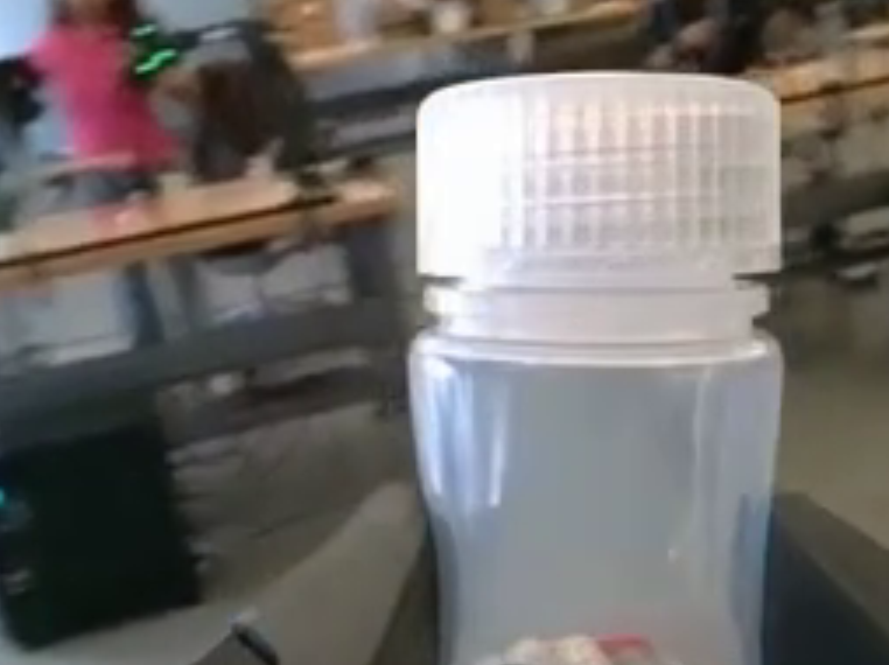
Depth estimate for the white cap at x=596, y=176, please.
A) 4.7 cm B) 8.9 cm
B) 8.9 cm
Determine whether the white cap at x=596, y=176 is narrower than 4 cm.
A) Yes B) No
A) Yes
